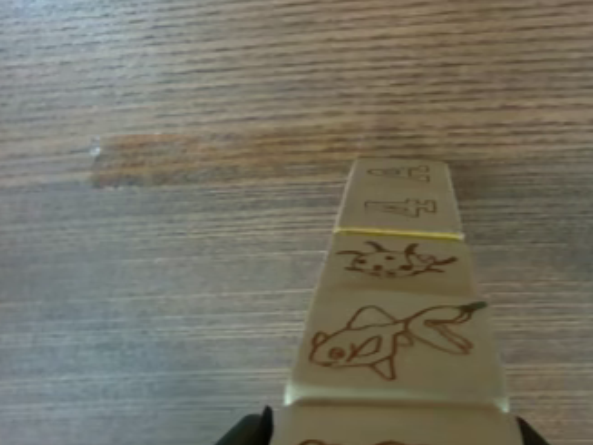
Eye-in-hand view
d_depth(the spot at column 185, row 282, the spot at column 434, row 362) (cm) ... 13.6
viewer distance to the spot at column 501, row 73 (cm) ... 17.0
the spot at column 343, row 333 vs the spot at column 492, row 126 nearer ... spot at column 343, row 333
